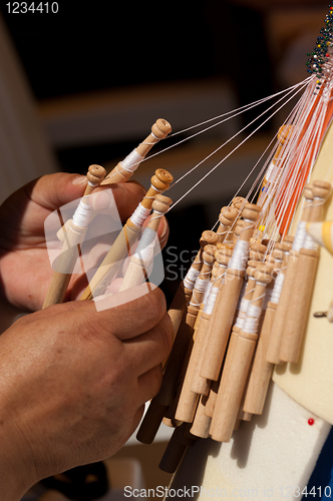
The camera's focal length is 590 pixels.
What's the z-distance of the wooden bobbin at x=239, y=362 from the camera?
30.7cm
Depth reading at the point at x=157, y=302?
33.1cm
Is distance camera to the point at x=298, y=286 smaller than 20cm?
No
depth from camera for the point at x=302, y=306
29.2cm
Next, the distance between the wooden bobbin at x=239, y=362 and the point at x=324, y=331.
4.7cm
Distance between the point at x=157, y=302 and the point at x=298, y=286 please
8.1cm
